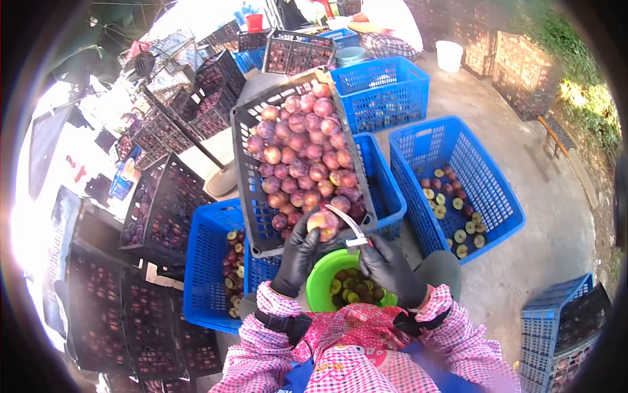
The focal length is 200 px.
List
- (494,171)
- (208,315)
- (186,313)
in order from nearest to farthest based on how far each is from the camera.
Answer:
(494,171), (186,313), (208,315)

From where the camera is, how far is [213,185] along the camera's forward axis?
4.307 feet

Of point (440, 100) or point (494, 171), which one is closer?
point (494, 171)

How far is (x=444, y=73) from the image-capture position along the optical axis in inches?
47.64

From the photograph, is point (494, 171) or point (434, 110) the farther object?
point (434, 110)

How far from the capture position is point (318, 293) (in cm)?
64.2

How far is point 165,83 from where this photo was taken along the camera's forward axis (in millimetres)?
1238

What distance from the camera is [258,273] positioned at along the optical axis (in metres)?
0.706

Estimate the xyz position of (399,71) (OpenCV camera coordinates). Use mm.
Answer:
(507, -875, 1066)

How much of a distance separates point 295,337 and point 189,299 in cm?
65.4

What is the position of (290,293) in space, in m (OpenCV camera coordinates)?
(-0.063, 0.175, 0.355)

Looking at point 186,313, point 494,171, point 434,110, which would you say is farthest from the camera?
point 434,110

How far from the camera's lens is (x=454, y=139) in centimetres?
73.5

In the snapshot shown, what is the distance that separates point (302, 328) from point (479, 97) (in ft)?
5.820

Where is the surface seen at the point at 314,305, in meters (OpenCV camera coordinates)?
(-0.029, 0.336, 0.588)

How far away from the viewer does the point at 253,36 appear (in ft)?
5.793

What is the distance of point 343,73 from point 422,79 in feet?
1.725

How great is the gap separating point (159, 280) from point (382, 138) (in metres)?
1.882

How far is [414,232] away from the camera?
80.3 cm

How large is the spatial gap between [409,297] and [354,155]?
0.336 meters

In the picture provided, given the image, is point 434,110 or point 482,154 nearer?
point 482,154

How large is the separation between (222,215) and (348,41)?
71.18 inches

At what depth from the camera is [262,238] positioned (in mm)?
570
